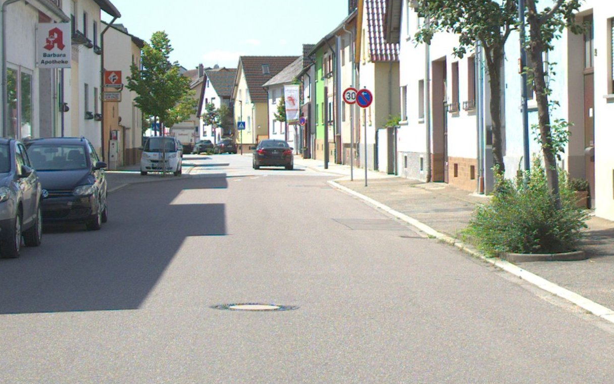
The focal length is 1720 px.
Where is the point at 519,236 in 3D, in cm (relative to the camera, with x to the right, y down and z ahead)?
(261, 54, 2117)

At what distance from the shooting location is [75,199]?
28.2 meters

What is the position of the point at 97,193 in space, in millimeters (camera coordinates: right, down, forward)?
(-3474, 21, 28646)

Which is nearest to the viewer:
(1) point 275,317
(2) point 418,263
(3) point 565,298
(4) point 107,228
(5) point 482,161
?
(1) point 275,317

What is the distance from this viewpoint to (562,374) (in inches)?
438

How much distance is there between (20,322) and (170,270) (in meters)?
5.50

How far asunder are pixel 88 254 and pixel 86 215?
20.5 feet

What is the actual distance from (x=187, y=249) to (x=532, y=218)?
4.80m

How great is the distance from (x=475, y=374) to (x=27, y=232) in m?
12.1

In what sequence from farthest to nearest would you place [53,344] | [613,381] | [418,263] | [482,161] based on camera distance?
1. [482,161]
2. [418,263]
3. [53,344]
4. [613,381]

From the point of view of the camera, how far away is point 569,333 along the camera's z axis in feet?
44.1

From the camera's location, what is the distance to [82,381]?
10.5 m

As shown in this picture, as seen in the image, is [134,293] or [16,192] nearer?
[134,293]

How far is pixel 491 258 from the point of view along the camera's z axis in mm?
21884

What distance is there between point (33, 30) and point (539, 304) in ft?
98.2

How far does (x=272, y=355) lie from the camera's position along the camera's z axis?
11789 mm

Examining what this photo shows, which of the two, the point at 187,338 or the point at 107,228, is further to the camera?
the point at 107,228

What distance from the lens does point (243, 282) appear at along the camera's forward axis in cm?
1783

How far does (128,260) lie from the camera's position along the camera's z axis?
2132 cm

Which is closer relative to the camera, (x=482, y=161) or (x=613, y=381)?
(x=613, y=381)

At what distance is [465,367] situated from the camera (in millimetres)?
11389

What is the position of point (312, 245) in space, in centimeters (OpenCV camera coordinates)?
(7, 74, 2417)

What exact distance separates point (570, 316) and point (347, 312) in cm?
193
